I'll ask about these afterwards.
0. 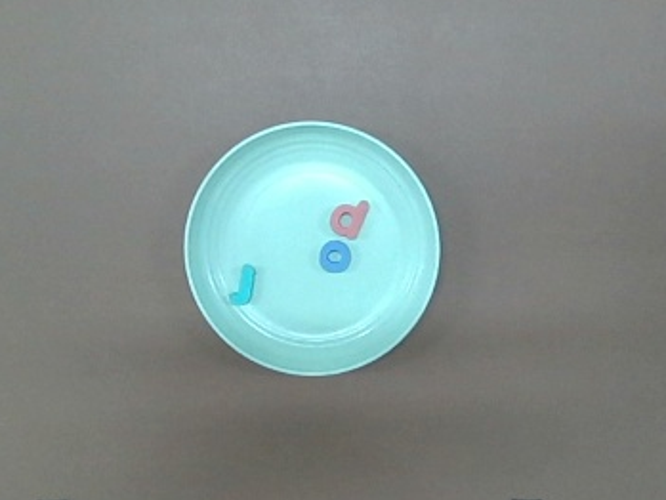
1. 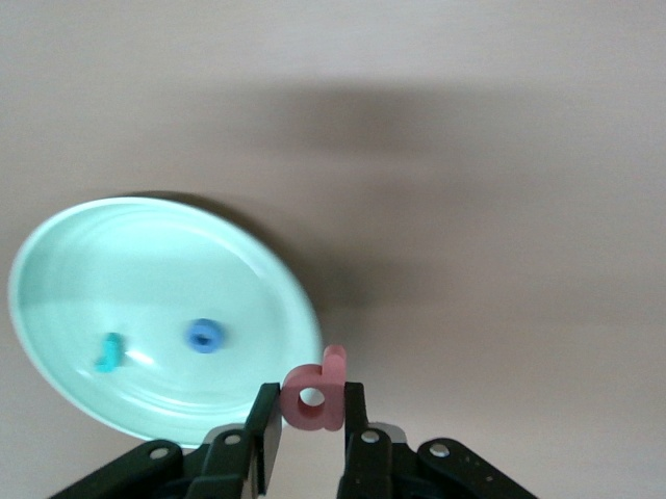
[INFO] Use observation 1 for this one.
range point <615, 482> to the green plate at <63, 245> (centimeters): 44.7
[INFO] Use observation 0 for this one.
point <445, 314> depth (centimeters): 59.8
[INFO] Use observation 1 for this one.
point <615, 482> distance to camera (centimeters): 32.8
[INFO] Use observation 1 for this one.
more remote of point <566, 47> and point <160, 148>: point <160, 148>
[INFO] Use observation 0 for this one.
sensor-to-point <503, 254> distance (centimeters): 59.2
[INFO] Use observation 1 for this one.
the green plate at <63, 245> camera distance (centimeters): 24.1
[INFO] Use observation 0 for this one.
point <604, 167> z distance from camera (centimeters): 58.3
